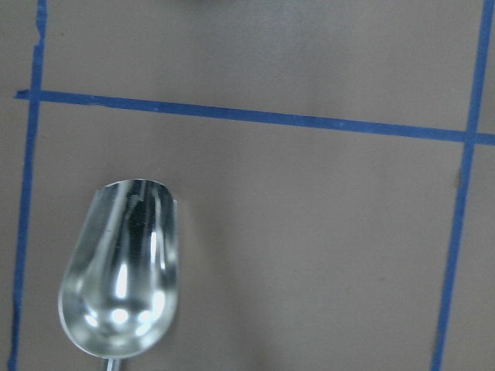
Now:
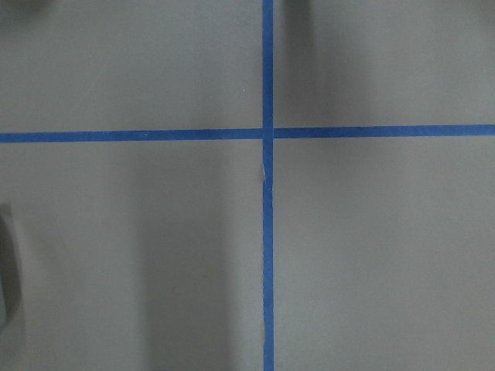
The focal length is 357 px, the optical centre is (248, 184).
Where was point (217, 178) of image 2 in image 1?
[411, 177]
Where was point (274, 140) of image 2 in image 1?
[475, 145]
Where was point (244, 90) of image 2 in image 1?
[451, 89]
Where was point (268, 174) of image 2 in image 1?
[464, 179]
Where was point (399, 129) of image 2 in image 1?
out of view
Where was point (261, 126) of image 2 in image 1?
[464, 129]
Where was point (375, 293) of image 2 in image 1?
out of view
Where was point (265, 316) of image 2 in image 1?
[441, 323]
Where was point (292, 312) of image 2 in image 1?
[468, 321]
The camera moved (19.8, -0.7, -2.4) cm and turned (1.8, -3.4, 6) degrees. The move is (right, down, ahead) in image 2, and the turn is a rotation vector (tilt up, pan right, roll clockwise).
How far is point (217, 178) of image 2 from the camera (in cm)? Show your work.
Match in image 1: (411, 177)
Lens distortion: small
With the camera's turn undone = (411, 177) rotated by (-1.8, 3.4, -6) degrees = (436, 170)
Shift in x = 436 - 217 = 219 px
Pixels from centre = 436 - 248 = 188 px
Depth = (focal length * move right - pixels from centre * move ahead) / shift = (357 * 19.8 - 188 * (-2.4)) / 219 = (7068.6 - (-451.2)) / 219 = 7519.8 / 219 = 34.3 cm
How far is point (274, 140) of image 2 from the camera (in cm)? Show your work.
Match in image 1: (475, 145)
Lens distortion: small
With the camera's turn undone = (475, 145) rotated by (-1.8, 3.4, -6) degrees = (500, 129)
Shift in x = 500 - 274 = 226 px
Pixels from centre = 500 - 248 = 252 px
Depth = (focal length * move right - pixels from centre * move ahead) / shift = (357 * 19.8 - 252 * (-2.4)) / 226 = (7068.6 - (-604.8)) / 226 = 7673.4 / 226 = 34.0 cm
